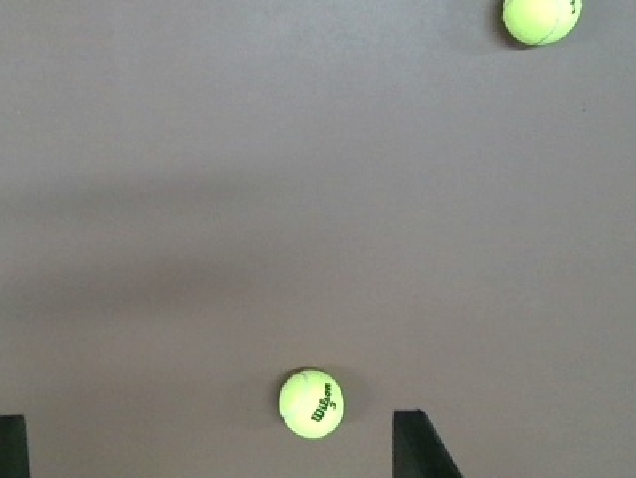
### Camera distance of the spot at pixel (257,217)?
~65.4 cm

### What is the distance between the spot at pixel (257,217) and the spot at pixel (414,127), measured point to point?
~18.7 cm

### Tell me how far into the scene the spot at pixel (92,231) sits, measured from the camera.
~64.3 cm

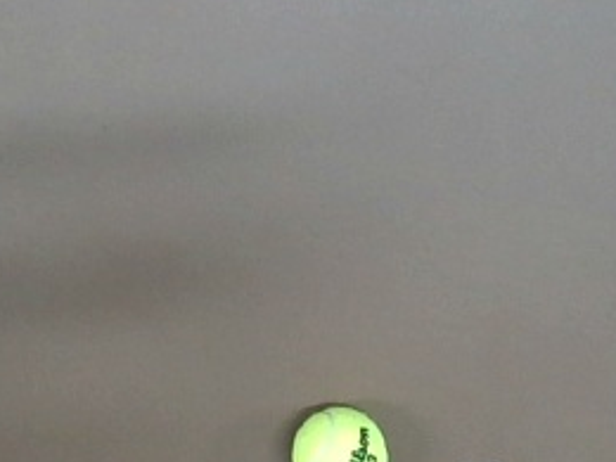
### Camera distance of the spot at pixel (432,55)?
~63.7 cm

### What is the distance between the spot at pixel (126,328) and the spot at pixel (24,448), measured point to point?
~12.7 cm

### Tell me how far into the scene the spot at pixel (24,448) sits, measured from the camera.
~70.4 cm

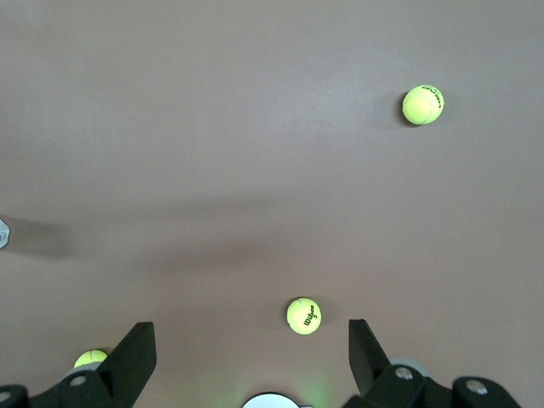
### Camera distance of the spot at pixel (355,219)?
~65.5 cm

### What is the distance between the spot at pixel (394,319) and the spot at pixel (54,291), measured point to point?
~72.6 cm

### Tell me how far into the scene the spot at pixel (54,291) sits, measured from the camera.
~69.7 cm

